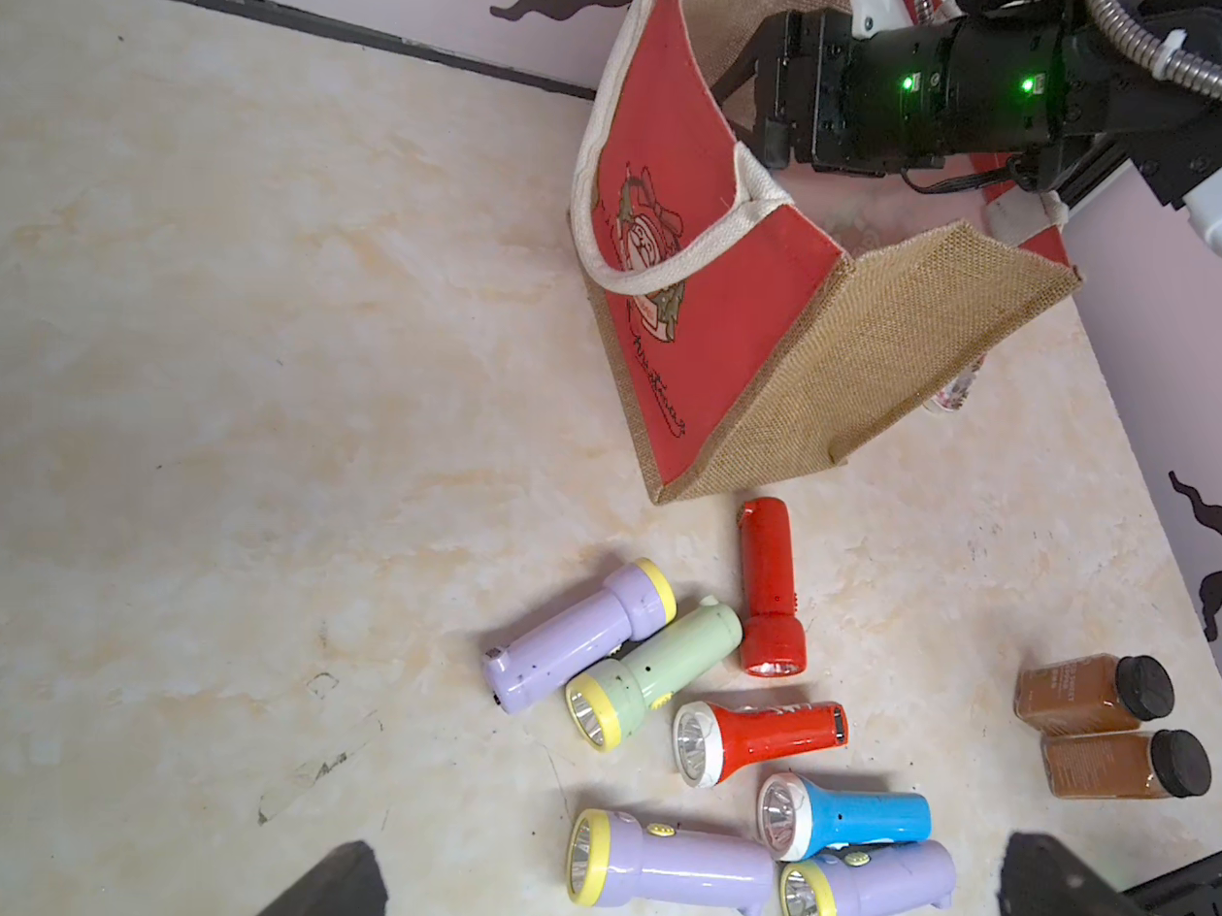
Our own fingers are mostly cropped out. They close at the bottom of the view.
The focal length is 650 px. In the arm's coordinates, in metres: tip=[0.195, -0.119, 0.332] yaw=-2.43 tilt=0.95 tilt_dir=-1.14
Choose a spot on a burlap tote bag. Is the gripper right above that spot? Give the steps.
Burlap tote bag: at (765, 359)
Spot straight below the gripper: (480, 848)
Offset right in the image ≈ 0.107 m
Offset up in the image ≈ 0.227 m
Image right, in the arm's axes = (cos(yaw), sin(yaw)) = (cos(-2.43), sin(-2.43)) = (-0.757, -0.653)
Image up, in the arm's axes = (-sin(yaw), cos(yaw)) = (0.653, -0.757)
Move = offset right × image right + offset up × image up = 0.107 × (-0.757, -0.653) + 0.227 × (0.653, -0.757) = (0.067, -0.242) m
New position = tip + move = (0.195, -0.119) + (0.067, -0.242) = (0.262, -0.361) m
Length of the move = √(0.067² + (-0.242)²) = 0.251 m
Lined up (within 0.02 m)? 0.251 ≥ 0.02, so no
